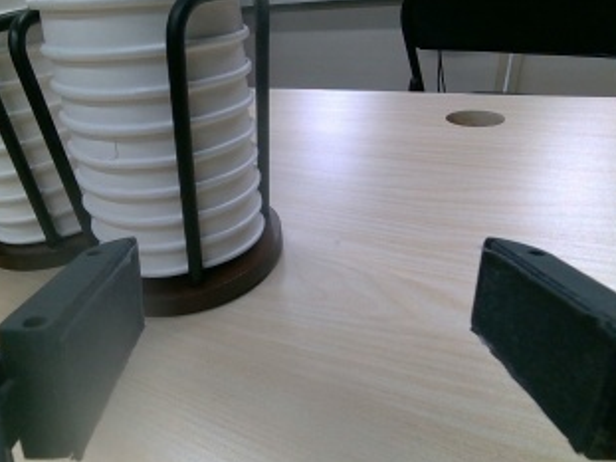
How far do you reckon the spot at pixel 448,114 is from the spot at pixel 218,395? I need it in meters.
0.360 m
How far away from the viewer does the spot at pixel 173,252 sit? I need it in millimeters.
188 mm
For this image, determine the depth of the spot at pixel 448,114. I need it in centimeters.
42.5 cm
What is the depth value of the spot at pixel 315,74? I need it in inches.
63.9 in
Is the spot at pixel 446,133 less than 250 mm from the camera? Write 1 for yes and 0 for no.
0
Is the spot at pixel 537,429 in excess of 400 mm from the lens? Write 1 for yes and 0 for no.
0
